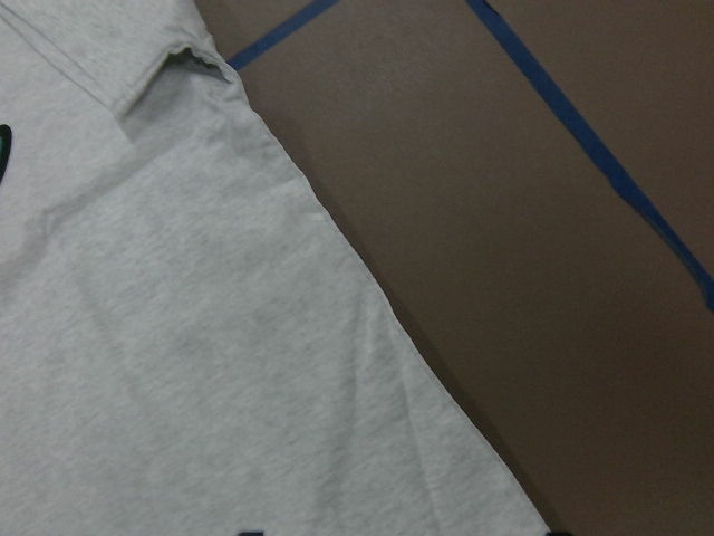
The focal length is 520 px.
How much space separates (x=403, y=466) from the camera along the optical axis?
253 mm

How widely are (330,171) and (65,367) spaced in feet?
0.626

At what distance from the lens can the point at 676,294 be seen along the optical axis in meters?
0.241

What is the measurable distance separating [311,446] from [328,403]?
0.075ft

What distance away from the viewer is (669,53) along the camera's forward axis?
26.2 centimetres

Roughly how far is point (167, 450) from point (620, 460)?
225mm

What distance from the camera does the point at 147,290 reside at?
298 millimetres

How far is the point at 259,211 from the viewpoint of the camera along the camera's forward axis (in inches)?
11.56

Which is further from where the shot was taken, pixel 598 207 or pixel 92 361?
pixel 92 361

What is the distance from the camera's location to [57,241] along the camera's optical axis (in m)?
0.318

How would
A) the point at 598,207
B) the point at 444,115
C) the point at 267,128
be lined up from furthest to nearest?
the point at 267,128
the point at 444,115
the point at 598,207

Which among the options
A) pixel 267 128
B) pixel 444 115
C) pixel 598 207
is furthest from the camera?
pixel 267 128

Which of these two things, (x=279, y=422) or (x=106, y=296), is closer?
(x=279, y=422)

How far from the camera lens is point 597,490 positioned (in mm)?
234

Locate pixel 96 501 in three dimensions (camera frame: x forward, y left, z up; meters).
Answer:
(0.278, 0.142, -0.128)

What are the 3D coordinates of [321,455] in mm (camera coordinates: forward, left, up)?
(261, 19, -96)

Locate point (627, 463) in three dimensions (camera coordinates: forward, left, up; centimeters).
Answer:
(23.3, -12.2, -9.0)

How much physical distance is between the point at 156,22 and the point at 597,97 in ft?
0.884

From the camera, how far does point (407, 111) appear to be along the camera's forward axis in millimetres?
286

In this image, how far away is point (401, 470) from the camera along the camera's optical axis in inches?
9.94

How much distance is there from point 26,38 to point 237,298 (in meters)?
0.249

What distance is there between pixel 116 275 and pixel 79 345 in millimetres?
45

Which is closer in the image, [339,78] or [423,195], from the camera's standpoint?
[423,195]
